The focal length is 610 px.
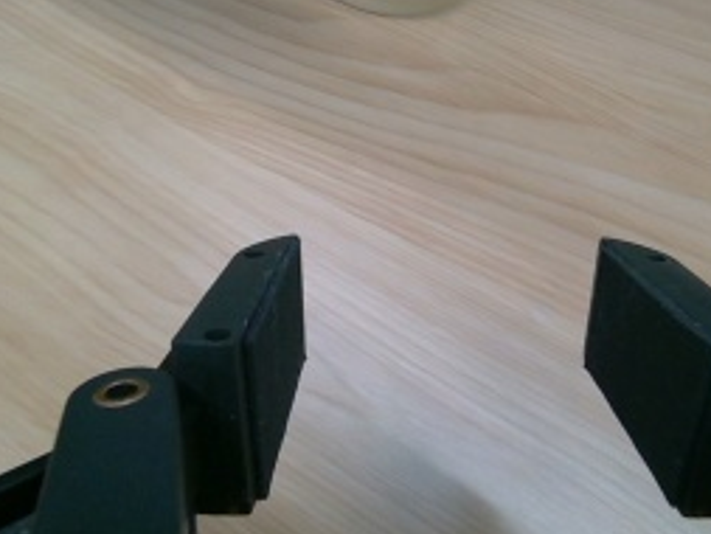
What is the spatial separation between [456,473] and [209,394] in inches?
3.06

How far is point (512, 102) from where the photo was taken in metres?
0.21

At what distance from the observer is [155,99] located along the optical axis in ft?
0.67

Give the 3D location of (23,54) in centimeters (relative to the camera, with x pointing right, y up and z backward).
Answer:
(-11.4, 7.3, -21.8)

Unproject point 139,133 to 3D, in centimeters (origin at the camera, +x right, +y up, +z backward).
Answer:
(-6.7, 4.2, -19.6)

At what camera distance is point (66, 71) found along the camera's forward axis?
213 millimetres

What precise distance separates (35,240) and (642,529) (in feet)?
0.54

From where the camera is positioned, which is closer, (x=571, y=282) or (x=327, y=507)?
(x=327, y=507)

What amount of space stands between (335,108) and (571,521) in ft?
0.47

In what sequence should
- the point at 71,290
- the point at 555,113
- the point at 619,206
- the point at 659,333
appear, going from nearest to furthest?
the point at 659,333 → the point at 71,290 → the point at 619,206 → the point at 555,113

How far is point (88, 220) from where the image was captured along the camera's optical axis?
0.17 meters

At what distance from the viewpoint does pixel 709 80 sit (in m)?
0.23

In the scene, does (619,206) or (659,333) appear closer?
(659,333)

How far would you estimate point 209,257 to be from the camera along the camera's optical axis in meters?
0.17

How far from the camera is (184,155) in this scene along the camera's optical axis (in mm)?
190

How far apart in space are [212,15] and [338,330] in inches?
5.88

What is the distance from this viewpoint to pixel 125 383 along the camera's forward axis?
0.232 ft

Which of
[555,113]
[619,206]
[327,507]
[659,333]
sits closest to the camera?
[659,333]

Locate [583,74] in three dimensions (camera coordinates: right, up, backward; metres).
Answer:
(0.087, 0.073, -0.226)

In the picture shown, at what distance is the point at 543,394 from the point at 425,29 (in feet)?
0.52

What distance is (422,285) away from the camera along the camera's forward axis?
6.41 inches

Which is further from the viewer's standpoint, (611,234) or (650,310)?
(611,234)

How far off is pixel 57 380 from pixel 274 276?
82 millimetres
